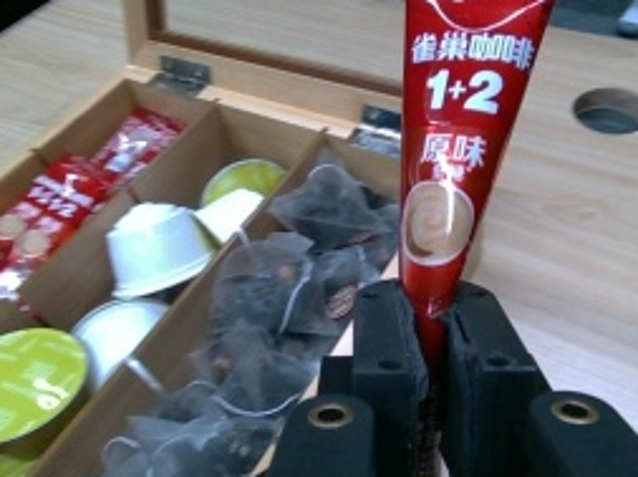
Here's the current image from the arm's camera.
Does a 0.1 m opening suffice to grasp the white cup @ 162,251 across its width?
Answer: Yep.
